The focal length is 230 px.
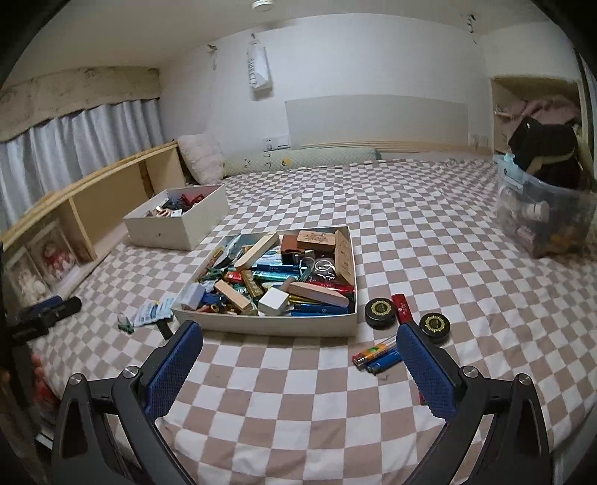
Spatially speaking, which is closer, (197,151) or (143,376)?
(143,376)

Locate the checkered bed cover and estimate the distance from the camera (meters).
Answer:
[410, 239], 0.503 meters

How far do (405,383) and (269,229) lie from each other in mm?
536

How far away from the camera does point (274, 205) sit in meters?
0.797

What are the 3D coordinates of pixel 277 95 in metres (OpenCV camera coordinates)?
(-0.139, -0.939, 1.102)

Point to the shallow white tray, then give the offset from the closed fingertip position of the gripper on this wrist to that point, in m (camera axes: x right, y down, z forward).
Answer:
(261, 325), offset (-0.058, 0.063, 0.192)

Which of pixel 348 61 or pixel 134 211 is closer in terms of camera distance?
pixel 134 211

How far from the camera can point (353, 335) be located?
315 mm

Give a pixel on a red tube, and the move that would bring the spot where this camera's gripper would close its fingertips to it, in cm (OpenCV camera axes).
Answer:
[402,308], offset (15.6, 4.4, 19.8)

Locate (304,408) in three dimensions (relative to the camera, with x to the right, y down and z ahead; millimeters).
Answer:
(4, 177, 227)

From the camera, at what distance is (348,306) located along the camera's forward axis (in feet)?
1.058

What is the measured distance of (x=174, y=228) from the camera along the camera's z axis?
59.1 centimetres

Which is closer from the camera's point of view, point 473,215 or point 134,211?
point 473,215

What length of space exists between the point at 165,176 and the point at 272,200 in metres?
0.752

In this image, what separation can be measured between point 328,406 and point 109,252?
87.2 cm

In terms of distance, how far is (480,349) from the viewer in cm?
23.0

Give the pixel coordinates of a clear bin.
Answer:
[549,220]

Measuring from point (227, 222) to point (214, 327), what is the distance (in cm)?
48.6

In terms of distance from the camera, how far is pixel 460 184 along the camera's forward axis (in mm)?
743

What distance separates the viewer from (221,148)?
1.306 metres

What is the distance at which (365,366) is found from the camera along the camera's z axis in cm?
26.7
